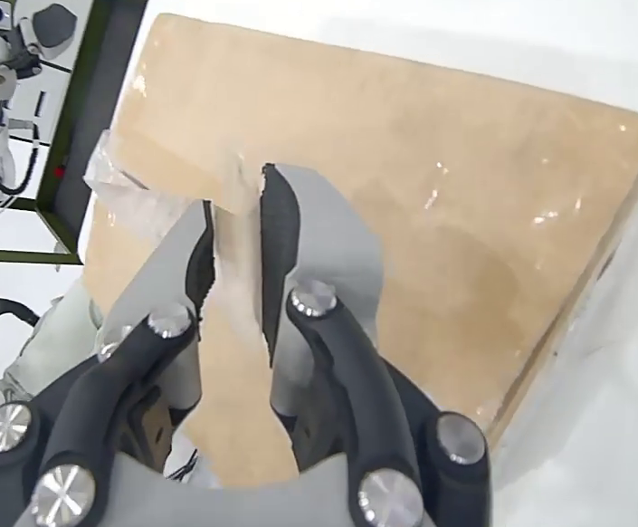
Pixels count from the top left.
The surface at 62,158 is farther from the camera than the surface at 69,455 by 38.8 in.
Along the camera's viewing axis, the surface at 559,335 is 6.1 in out.
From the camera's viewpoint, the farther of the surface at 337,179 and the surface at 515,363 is the surface at 337,179.
